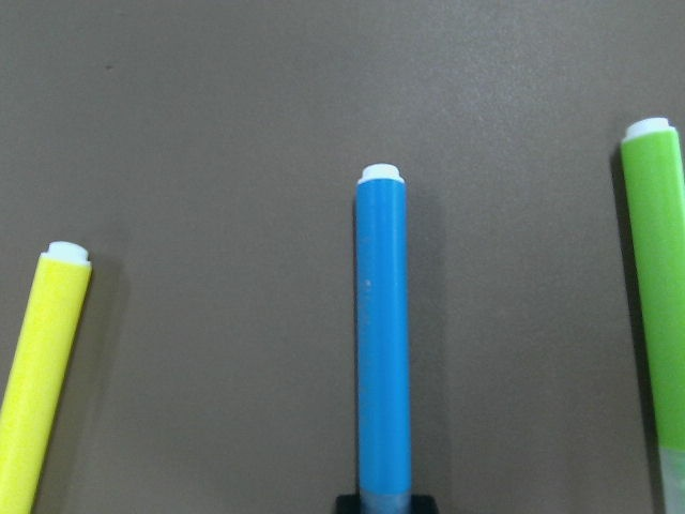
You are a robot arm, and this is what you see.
In this image, the depth of point x=194, y=382 is roughly 6.5 inches.
Measured point to point, point x=51, y=349 and point x=194, y=382 are 1.8 inches apart.
The depth gap between point x=385, y=341 and the farther point x=119, y=316 is 1.0 inches.
Point x=436, y=157 sits 6.5 inches from the camera.
The z-distance from the camera to point x=318, y=138 is 6.7 inches.
